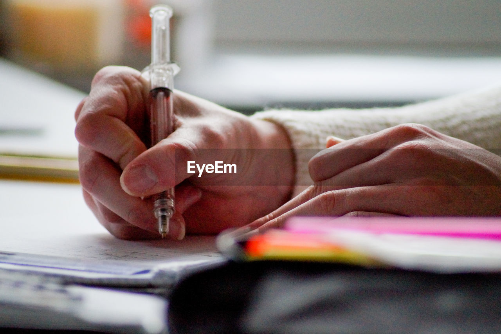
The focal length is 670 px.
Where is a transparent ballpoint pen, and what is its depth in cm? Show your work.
Position in the image: (161, 100)
Opposite edges: (161, 4), (163, 237)
Apparent size = √((163 - 161)² + (237 - 4)²) = 233 px
Actual size ≈ 12.3 cm
Distance from the camera = focal length · actual size / apparent size = 670 · 12.3 / 233 = 35.4 cm
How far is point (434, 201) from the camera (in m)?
0.306
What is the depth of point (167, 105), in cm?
35.5
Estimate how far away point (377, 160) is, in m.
0.322
